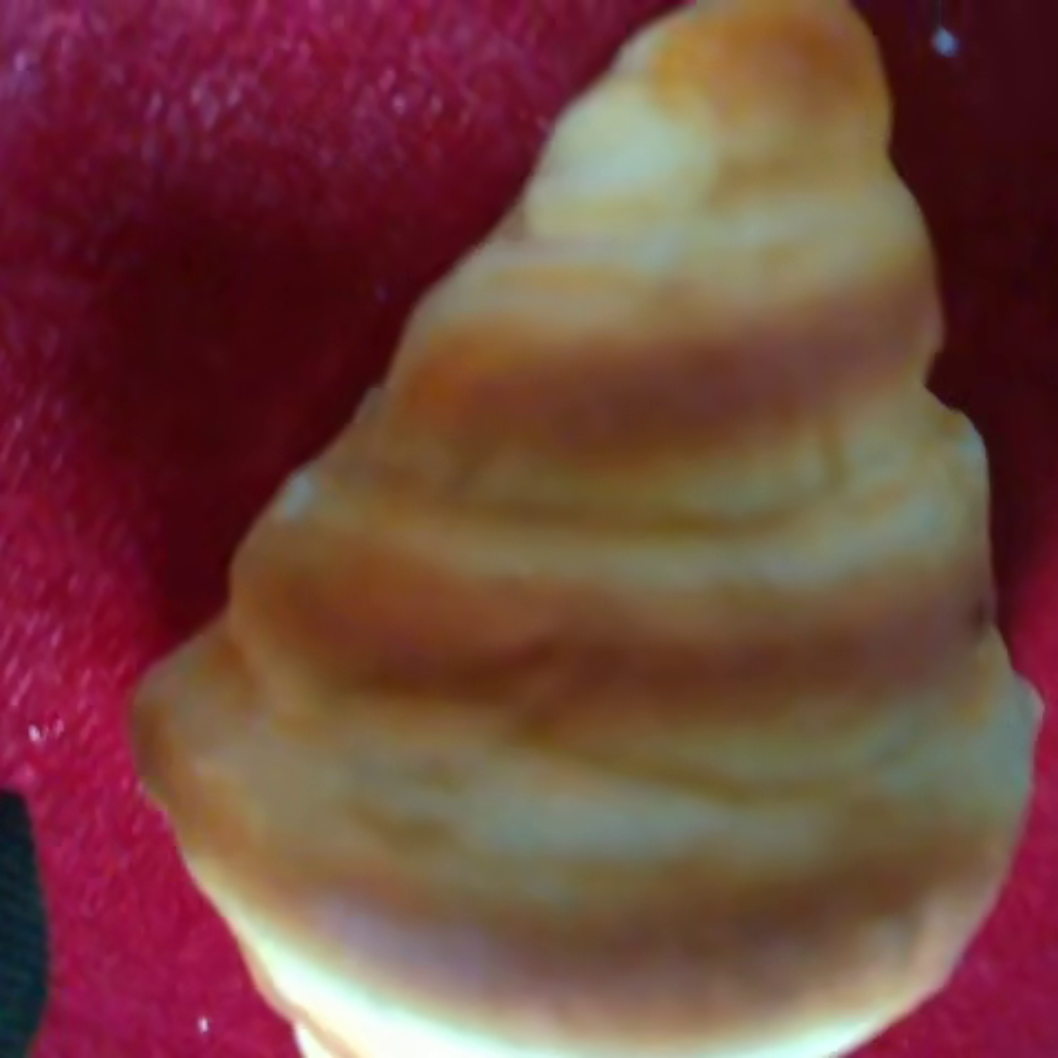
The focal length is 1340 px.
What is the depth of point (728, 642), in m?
0.104
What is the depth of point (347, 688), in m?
0.108
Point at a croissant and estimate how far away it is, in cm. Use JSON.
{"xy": [622, 618], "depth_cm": 10.3}
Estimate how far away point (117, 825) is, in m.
0.160
